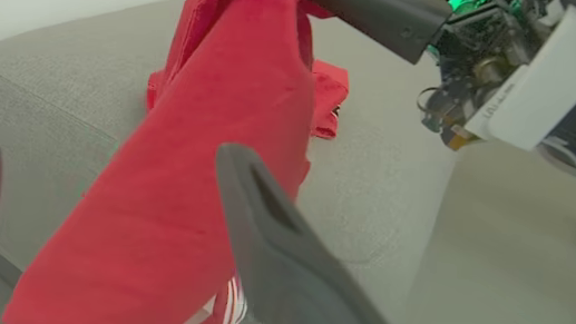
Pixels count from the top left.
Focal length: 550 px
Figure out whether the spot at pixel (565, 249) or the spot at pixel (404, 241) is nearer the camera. spot at pixel (404, 241)
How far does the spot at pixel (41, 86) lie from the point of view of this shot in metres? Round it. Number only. 0.55
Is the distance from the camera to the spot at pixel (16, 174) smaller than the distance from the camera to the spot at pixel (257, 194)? No
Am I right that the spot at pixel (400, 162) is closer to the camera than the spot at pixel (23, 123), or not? No
